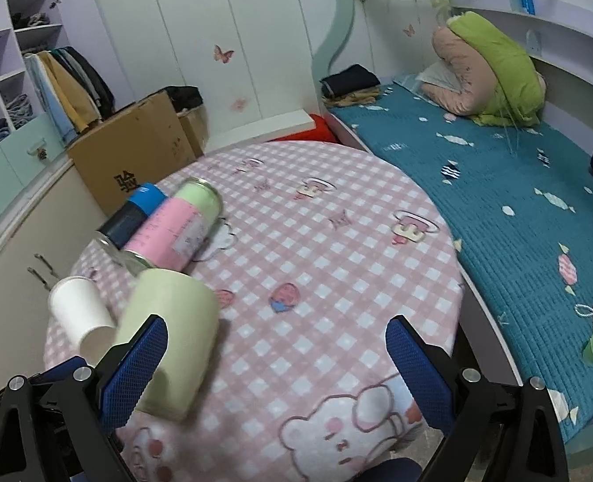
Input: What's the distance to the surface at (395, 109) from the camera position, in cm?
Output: Approx. 122.8 centimetres.
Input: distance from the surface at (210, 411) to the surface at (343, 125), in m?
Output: Approx. 1.318 metres.
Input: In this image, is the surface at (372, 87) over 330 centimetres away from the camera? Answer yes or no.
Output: No.
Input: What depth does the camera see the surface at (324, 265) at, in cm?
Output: Approx. 26.1 centimetres.
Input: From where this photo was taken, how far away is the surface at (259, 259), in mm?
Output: Approx. 285 millimetres.
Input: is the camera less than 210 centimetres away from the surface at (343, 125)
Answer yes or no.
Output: Yes.
